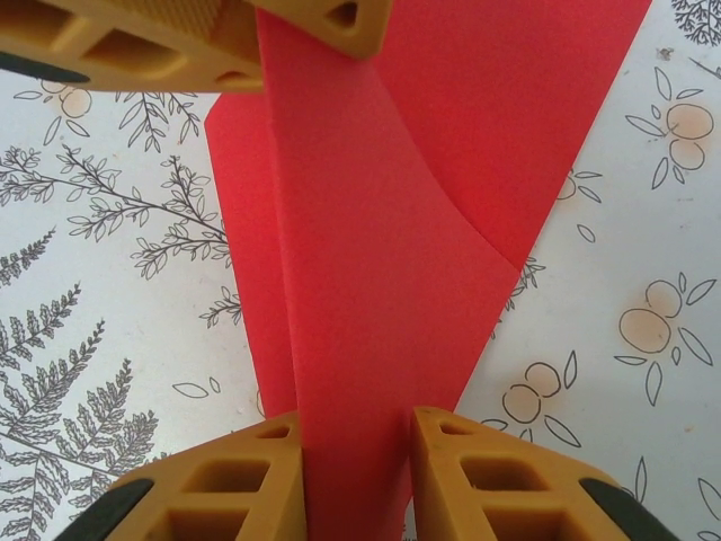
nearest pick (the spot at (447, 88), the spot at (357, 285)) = spot at (357, 285)
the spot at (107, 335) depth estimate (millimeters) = 117
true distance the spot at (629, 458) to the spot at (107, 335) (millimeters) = 135
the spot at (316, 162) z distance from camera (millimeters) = 73
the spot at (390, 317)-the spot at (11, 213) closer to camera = spot at (390, 317)
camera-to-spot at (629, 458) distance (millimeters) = 106
